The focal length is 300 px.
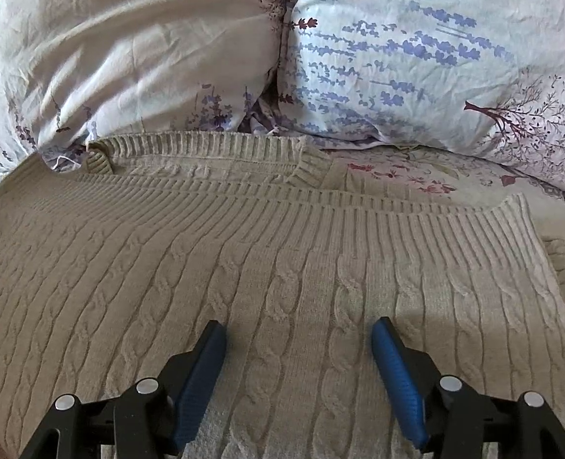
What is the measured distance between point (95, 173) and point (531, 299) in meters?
0.321

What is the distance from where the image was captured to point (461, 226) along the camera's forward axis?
0.518 ft

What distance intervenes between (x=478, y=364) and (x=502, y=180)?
0.194m

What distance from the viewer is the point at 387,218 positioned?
0.166 m

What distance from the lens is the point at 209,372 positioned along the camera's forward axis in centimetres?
8.8

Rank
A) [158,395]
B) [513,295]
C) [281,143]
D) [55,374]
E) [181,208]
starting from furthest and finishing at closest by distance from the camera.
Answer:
[281,143], [181,208], [513,295], [55,374], [158,395]

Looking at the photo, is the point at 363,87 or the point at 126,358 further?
the point at 363,87

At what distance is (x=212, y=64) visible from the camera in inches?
7.57

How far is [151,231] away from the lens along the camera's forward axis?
160 millimetres

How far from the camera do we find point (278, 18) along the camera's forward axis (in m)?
0.200

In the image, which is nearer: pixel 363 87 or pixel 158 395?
pixel 158 395

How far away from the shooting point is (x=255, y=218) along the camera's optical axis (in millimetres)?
169

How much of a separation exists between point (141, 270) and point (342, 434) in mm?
114

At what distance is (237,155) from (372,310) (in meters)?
0.147

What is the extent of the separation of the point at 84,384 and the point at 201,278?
0.237ft

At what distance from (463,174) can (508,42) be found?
11.9 centimetres

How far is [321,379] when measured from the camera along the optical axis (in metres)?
0.096

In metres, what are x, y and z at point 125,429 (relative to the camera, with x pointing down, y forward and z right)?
(0.046, 0.052, -0.038)

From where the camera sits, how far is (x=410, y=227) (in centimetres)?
15.9

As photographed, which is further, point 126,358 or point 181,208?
point 181,208

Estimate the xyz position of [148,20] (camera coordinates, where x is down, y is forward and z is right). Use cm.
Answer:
(-15.7, 16.8, -10.1)

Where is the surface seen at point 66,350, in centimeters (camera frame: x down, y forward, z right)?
(5.1, 10.0, -9.6)

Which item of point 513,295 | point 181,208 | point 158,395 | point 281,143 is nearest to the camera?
point 158,395
